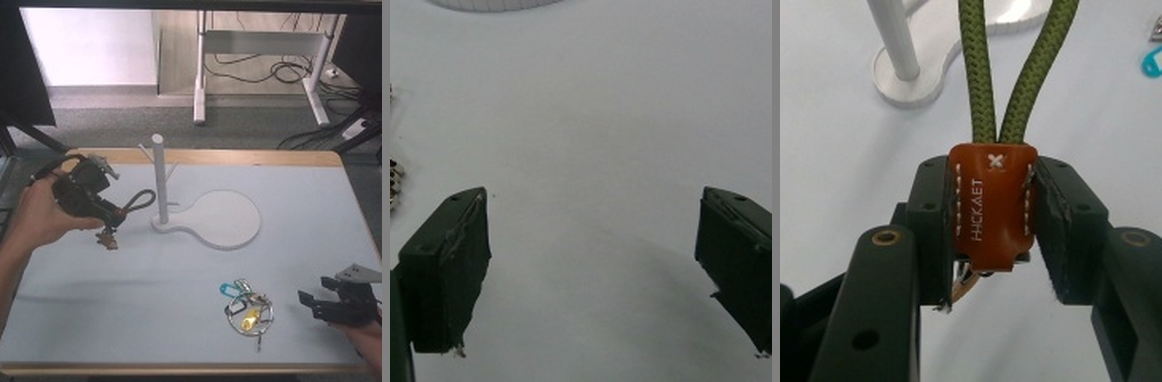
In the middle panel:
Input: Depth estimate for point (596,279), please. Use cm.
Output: Point (596,279) sits about 12.4cm away.
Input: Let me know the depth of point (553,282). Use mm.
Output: About 125mm from the camera.
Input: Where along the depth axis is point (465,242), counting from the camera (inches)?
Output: It's roughly 3.0in from the lens.
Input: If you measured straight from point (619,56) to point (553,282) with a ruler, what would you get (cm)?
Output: That's roughly 12.3cm.
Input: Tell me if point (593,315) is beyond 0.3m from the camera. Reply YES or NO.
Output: NO
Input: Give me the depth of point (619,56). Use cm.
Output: Maybe 18.3cm.
